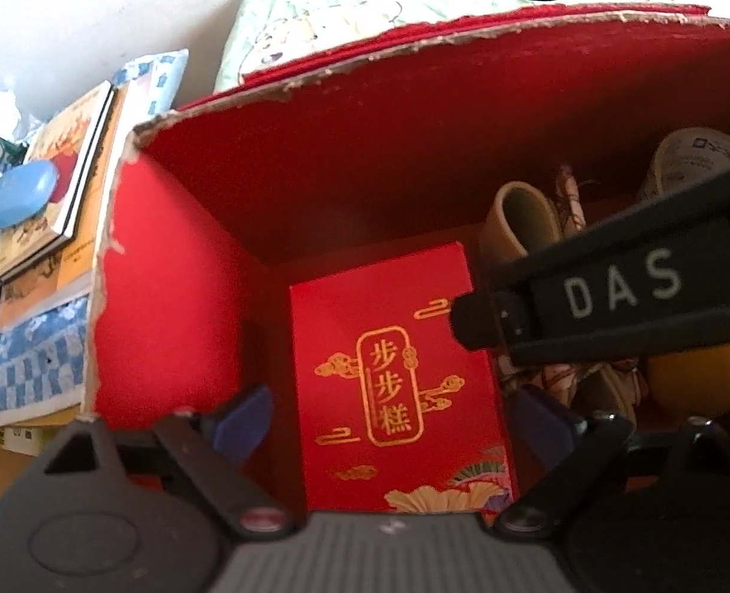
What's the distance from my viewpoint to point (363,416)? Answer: It's roughly 17 cm from the lens.
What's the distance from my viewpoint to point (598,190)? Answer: It's roughly 21 cm from the lens.
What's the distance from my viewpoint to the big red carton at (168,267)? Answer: It's roughly 16 cm from the lens.
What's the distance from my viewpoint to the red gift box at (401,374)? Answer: It's roughly 17 cm from the lens.
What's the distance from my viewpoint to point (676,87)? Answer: It's roughly 14 cm from the lens.
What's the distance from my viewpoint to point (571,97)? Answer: It's roughly 15 cm from the lens.
